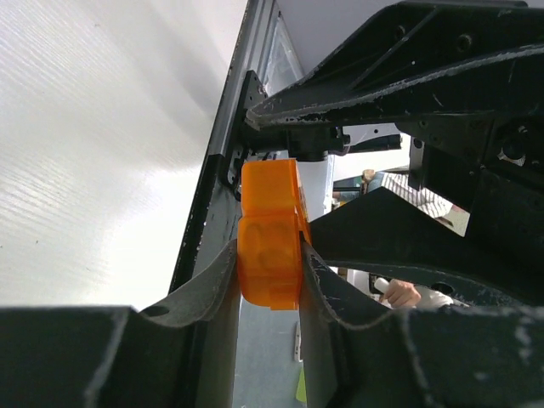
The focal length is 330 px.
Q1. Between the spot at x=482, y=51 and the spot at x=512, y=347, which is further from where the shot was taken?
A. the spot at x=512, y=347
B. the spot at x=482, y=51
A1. B. the spot at x=482, y=51

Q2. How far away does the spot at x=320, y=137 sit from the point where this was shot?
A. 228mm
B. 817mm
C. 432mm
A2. C. 432mm

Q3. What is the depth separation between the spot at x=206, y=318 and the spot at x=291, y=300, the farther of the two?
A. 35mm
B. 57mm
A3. B. 57mm

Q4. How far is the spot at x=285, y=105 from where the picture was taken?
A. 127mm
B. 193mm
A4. A. 127mm

